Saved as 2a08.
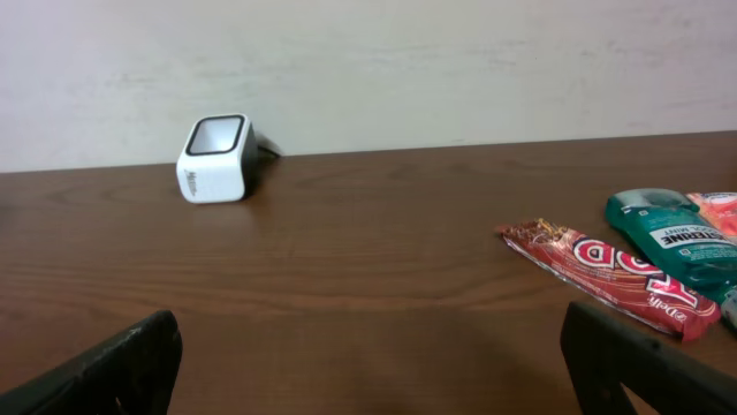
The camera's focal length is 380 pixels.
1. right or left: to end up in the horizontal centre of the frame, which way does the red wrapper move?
Left.
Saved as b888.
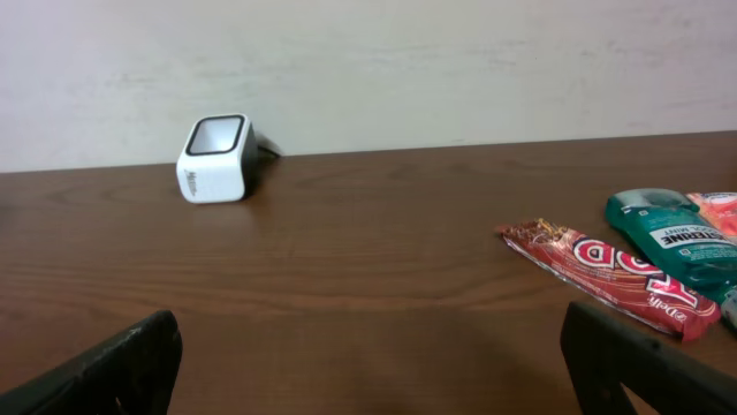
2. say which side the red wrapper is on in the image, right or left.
Right.
